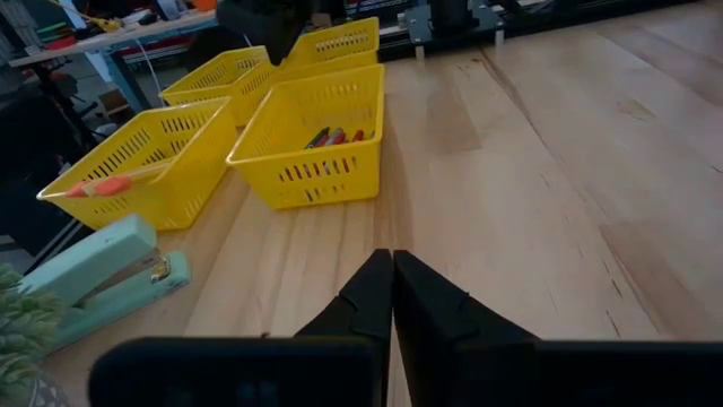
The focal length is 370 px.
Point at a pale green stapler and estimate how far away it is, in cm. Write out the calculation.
Position in the image: (109, 276)
Endpoints: (84, 239), (123, 315)
Size in the image = √((123 − 84)² + (315 − 239)²) = 85 px
Actual size ≈ 5.6 cm
Depth = focal length × actual size / size in the image = 370 × 5.6 / 85 = 24.4 cm
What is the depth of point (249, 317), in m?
0.22
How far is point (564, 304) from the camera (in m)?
0.19
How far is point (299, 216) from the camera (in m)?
0.29
